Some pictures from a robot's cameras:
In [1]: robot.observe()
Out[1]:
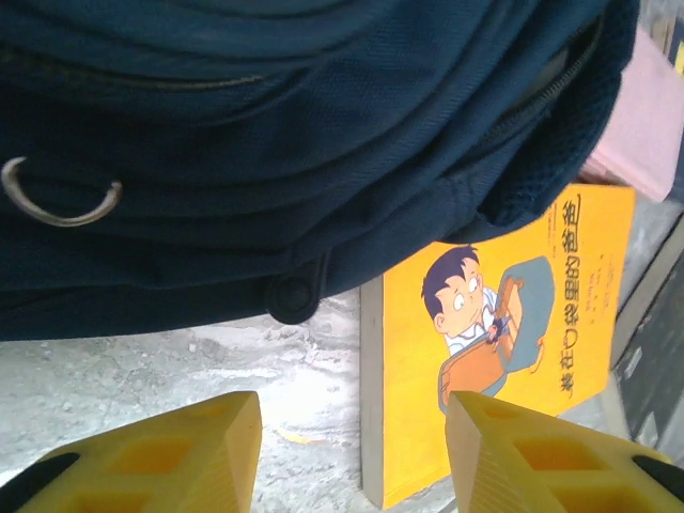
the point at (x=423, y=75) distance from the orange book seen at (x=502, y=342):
6.5 inches
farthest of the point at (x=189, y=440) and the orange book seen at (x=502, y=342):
the orange book seen at (x=502, y=342)
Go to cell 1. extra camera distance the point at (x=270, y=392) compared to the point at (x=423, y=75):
2.7 inches
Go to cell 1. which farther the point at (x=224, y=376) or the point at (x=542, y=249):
the point at (x=542, y=249)
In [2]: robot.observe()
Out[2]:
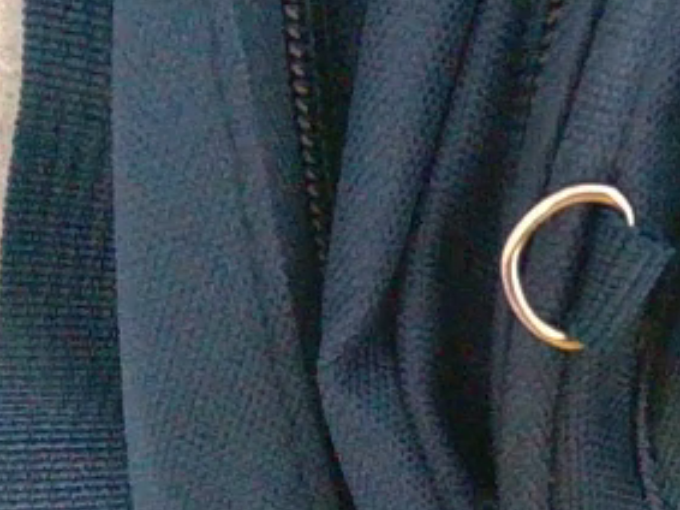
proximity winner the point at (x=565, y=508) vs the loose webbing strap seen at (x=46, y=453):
the point at (x=565, y=508)
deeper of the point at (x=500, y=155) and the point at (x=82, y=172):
the point at (x=82, y=172)
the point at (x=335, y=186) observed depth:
3.8 inches
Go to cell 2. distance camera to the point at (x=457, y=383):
3.7 inches
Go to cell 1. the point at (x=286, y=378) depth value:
6.4 inches
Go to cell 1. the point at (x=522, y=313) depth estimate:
8.8 inches
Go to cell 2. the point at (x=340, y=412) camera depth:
3.7 inches
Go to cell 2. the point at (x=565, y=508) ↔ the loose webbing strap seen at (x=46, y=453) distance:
2.5 inches
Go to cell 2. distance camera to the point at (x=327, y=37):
3.8 inches
